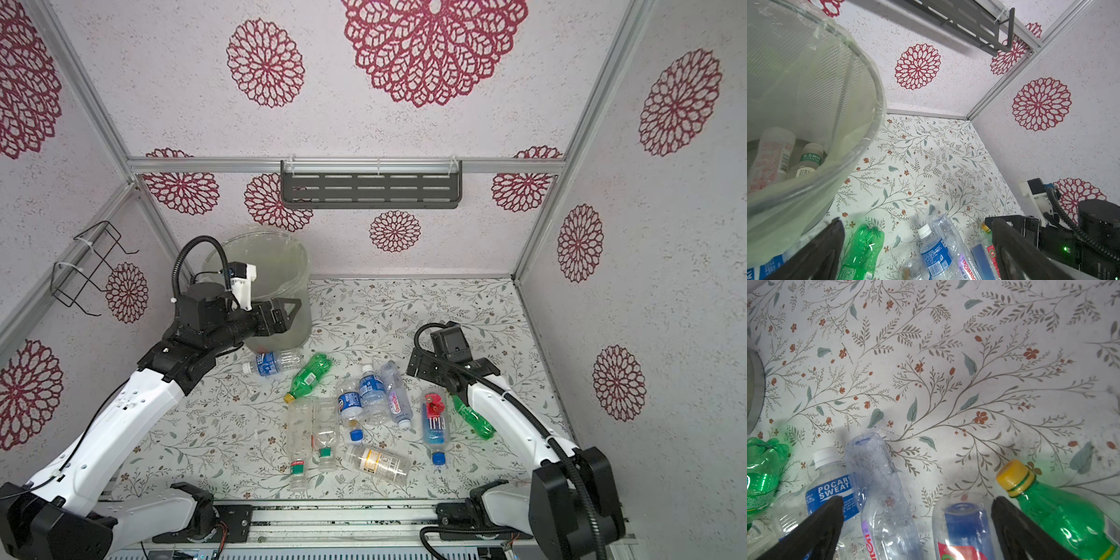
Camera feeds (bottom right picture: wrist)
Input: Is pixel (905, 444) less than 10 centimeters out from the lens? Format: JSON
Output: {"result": false}
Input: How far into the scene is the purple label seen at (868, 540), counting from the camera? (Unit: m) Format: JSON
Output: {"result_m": 0.167}
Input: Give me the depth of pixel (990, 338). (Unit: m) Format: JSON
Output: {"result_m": 0.210}
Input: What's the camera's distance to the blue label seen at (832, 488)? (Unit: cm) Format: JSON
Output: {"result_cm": 17.6}
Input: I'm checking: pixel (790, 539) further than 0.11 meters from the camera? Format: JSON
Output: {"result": false}
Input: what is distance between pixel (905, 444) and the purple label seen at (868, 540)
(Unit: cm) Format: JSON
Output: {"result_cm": 11.0}
